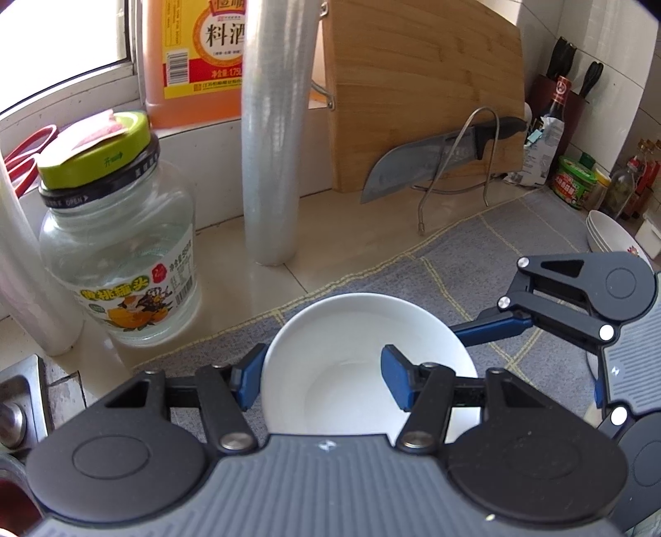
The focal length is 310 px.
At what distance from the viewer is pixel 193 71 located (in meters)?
0.191

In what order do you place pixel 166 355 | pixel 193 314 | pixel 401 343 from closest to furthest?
1. pixel 401 343
2. pixel 166 355
3. pixel 193 314

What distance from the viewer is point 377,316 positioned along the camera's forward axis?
0.177 metres

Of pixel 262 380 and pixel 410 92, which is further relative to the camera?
pixel 410 92

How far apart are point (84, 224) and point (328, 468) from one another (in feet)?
0.544

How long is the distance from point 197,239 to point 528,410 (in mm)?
298

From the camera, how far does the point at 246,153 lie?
0.659 feet

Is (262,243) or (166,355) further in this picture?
(262,243)

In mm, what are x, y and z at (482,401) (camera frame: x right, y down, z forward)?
(51, 41, 88)

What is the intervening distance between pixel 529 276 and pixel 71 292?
0.268 meters

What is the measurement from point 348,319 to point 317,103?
0.233 metres

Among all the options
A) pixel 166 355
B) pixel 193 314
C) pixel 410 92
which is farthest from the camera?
pixel 410 92

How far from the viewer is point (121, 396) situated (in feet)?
0.235

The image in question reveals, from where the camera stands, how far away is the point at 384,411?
16.0 cm

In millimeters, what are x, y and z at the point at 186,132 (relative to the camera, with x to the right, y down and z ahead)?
(-120, -123, 219)

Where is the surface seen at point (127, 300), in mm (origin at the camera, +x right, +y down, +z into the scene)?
(-121, 13, 156)

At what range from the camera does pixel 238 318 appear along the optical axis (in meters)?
0.232

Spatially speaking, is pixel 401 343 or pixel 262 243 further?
pixel 262 243

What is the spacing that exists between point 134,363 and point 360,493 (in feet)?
0.695

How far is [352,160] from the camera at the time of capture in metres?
0.258

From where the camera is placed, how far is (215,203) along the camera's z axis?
0.942ft

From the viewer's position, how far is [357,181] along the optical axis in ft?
0.880

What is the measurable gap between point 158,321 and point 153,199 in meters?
0.086
